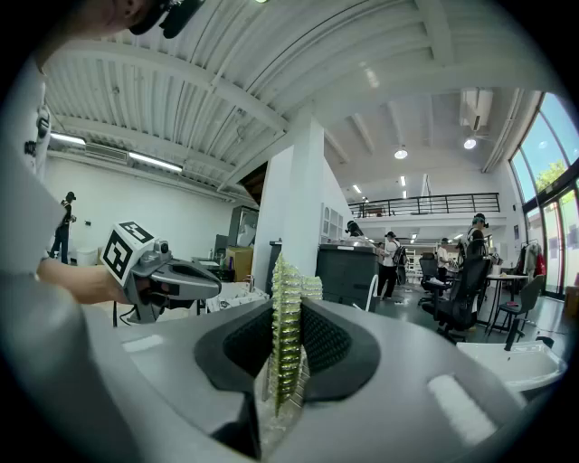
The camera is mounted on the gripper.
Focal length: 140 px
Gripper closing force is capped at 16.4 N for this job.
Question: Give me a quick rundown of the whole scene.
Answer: It's a fisheye view inside a bright, high-ceilinged workspace with white walls, a mezzanine and tall windows on the right. In front, a gripper holds a clear, yellow-green ridged item, and someone's arm is at the left with a marker-covered device. Several people in dark headgear are standing in the background among chairs and desks.

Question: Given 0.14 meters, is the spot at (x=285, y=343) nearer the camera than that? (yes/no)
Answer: Yes.

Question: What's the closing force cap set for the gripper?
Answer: The closing force cap is 16.4 N.

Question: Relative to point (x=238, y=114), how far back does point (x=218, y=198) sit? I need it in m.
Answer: About 2.41 meters.

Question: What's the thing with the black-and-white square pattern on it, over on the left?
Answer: It's a handheld device, probably a gripper, with a cube of black-and-white markers mounted on it.

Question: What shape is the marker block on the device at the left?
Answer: It's roughly a cube with flat faces.

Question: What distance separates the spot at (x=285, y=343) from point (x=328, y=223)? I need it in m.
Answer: About 2.53 meters.

